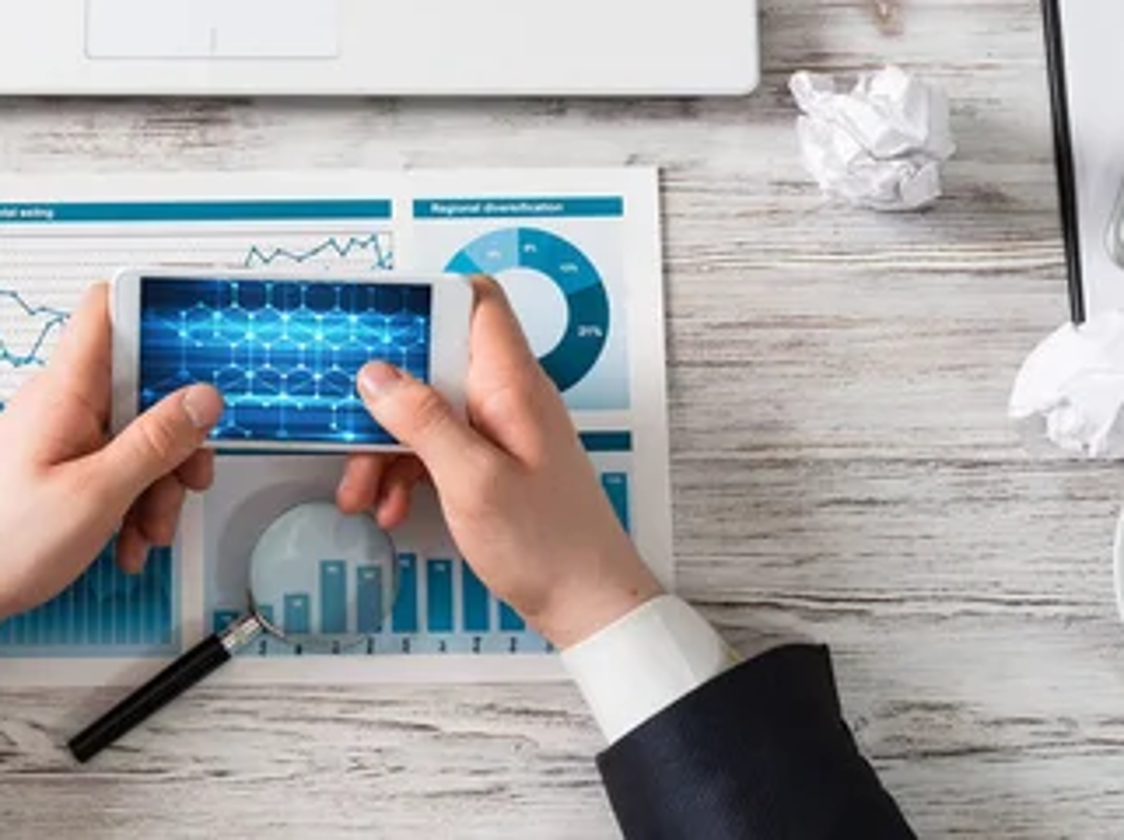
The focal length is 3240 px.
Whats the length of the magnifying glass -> 0.5 feet.
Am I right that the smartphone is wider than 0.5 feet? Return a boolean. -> False
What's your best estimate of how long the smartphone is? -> 0.5 feet.
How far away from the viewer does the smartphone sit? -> 4.2 feet.
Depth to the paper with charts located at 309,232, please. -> 4.4 feet.
